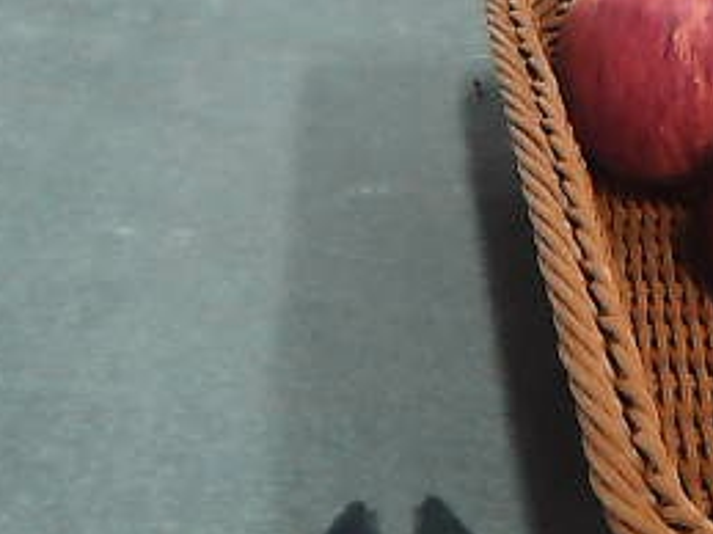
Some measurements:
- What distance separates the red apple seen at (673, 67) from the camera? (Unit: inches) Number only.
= 14.4
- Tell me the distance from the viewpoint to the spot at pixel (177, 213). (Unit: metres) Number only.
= 0.389
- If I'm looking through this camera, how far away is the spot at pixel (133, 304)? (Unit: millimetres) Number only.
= 349
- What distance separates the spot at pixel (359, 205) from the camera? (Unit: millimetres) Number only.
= 405
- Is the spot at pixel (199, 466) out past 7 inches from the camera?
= yes
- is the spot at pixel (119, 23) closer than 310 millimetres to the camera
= no
